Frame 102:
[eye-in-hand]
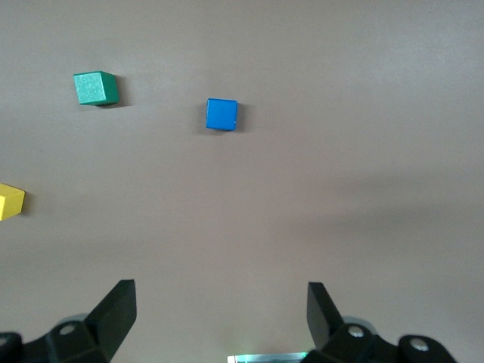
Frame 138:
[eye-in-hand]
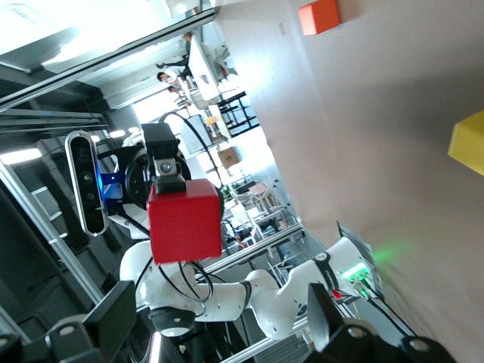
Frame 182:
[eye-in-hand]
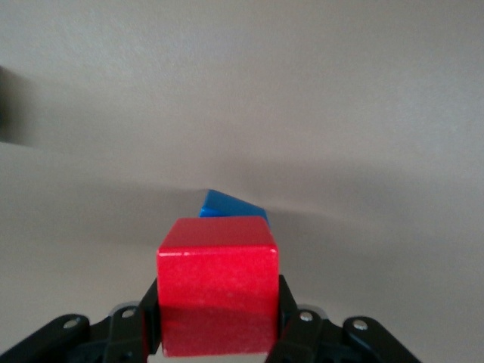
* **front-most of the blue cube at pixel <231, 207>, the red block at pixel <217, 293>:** red block
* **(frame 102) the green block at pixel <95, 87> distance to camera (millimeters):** 488
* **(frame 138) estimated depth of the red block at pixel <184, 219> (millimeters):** 205
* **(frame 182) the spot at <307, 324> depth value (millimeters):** 109
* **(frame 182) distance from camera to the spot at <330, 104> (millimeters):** 220
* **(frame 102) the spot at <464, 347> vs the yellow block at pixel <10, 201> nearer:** yellow block at pixel <10, 201>
